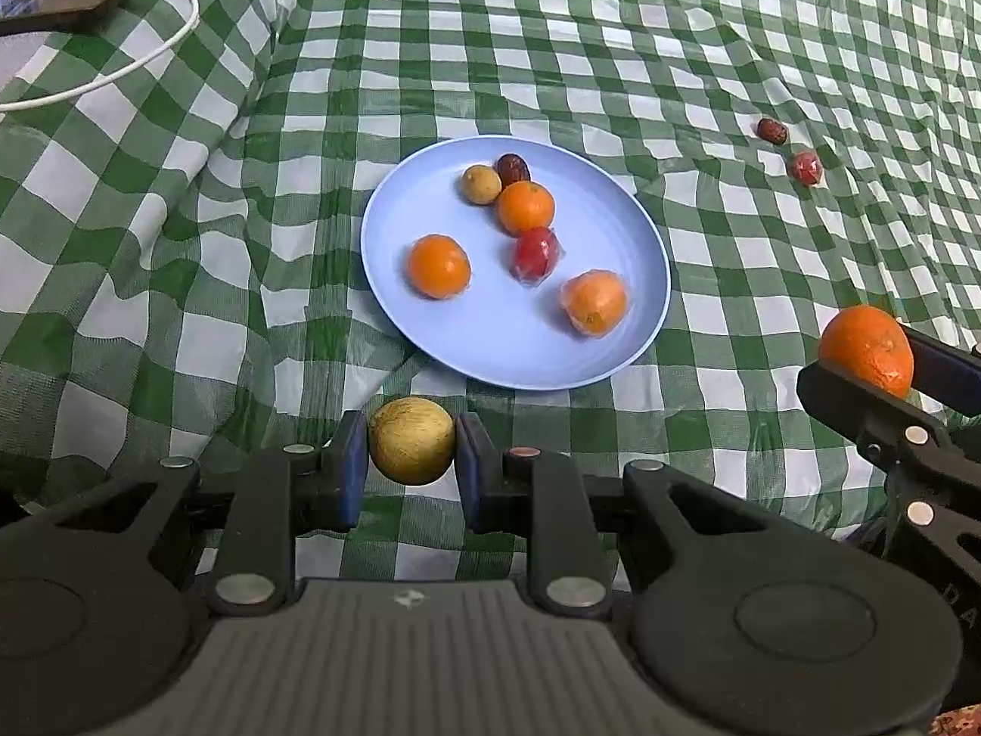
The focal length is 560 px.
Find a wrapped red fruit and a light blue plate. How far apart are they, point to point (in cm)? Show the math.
Wrapped red fruit: at (536, 253), depth ≈ 33.9 cm
Light blue plate: at (582, 343), depth ≈ 33.1 cm
Gap across the image ≈ 6.2 cm
Depth gap = 33.9 - 33.1 = 0.8 cm
Straight-line distance = sqrt(gap across the image^2 + depth gap^2) = sqrt(6.2^2 + 0.8^2) = 6.3 cm
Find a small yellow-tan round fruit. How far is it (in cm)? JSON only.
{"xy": [411, 441], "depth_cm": 12.5}
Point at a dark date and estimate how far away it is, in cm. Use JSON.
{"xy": [513, 169], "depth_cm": 38.7}
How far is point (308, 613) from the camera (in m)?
0.055
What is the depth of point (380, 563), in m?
0.261
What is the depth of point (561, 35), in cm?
52.9
